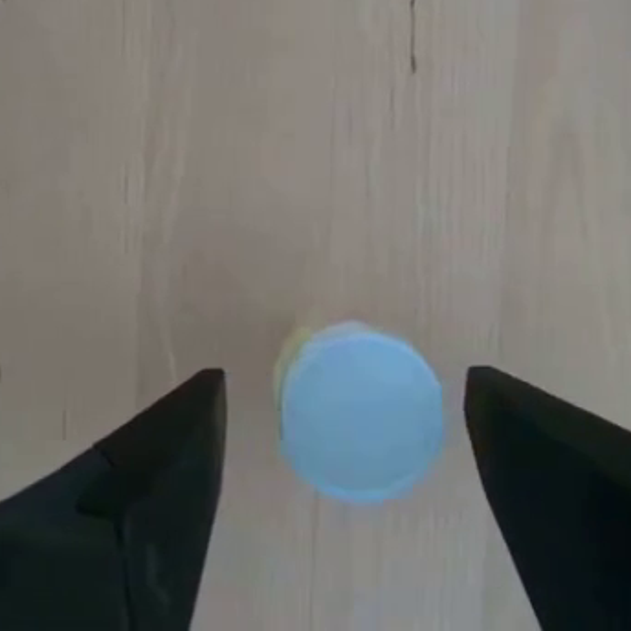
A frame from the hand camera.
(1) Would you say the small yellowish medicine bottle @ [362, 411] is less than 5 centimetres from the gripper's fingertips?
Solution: yes
